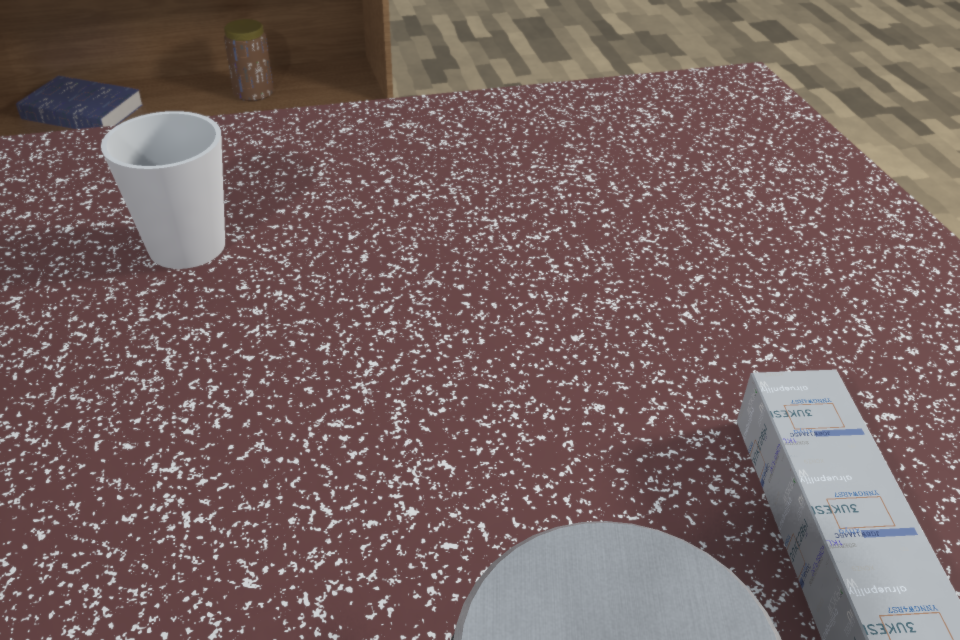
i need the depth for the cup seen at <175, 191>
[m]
Roughly 0.518 meters.

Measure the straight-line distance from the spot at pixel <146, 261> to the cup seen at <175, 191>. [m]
Roughly 0.069 meters.

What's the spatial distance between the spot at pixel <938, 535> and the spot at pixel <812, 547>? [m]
Roughly 0.080 meters.

